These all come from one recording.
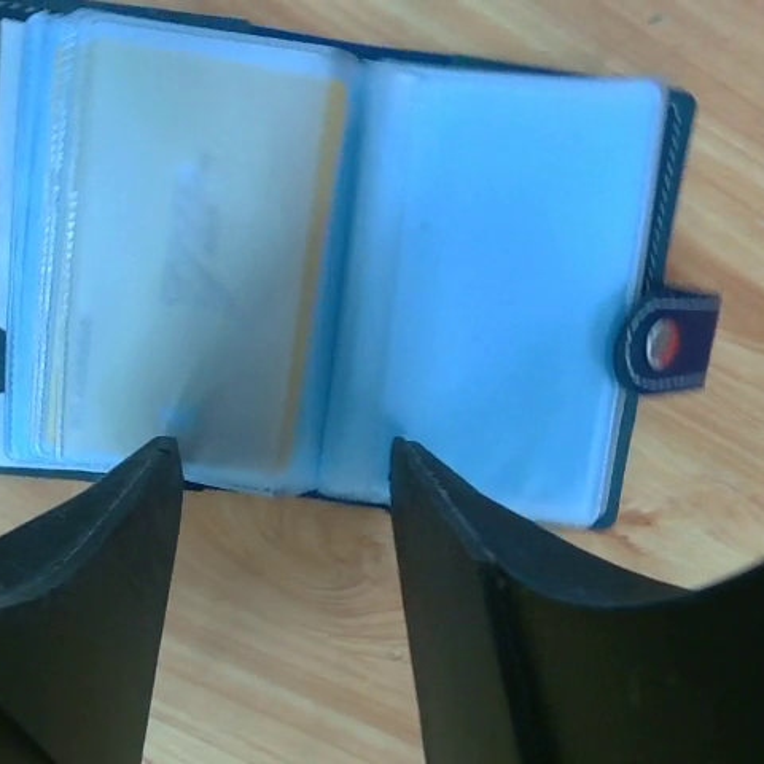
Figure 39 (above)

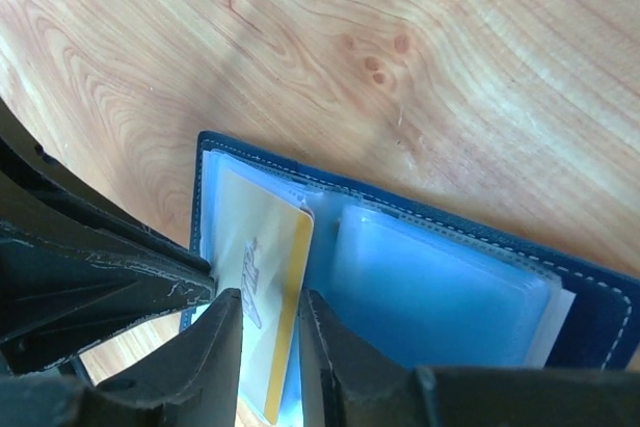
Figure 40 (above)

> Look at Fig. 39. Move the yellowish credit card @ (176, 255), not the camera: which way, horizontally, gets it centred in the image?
Right
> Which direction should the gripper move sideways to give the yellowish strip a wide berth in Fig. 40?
Left
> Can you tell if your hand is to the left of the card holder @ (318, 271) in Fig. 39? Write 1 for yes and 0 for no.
1
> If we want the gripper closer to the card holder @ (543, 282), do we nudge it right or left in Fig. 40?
Right
